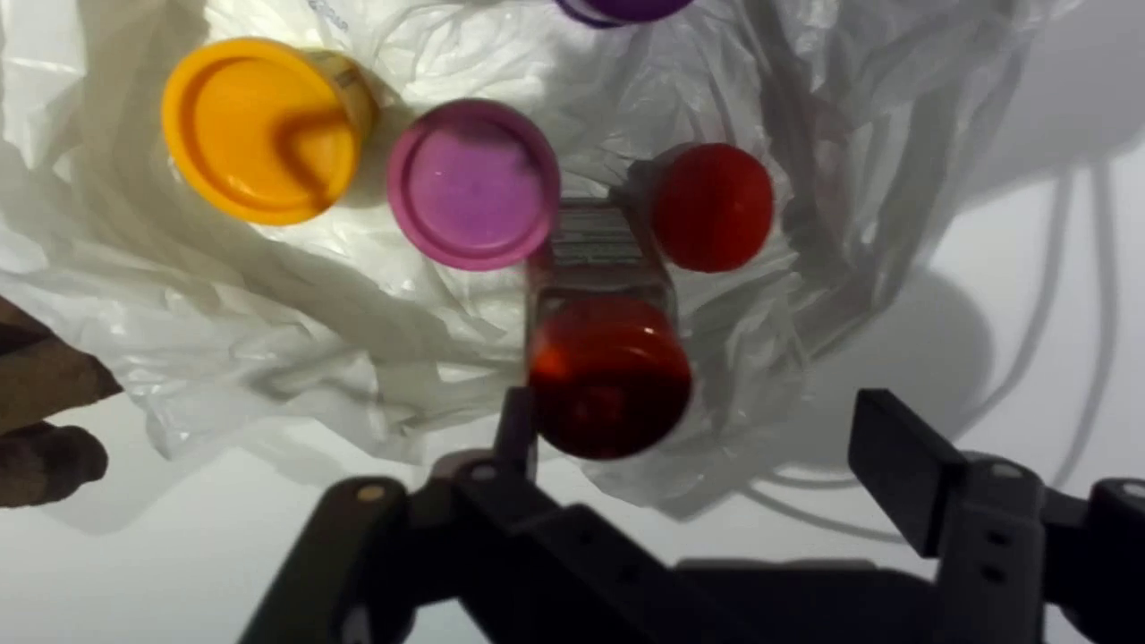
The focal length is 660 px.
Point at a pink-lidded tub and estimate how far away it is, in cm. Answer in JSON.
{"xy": [474, 182], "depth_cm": 19.2}
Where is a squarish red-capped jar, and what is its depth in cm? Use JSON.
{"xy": [608, 352], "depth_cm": 15.8}
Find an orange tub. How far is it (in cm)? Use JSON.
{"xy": [264, 126], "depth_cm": 18.3}
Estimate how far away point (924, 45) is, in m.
0.202
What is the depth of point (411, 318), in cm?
25.8
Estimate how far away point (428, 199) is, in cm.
19.3
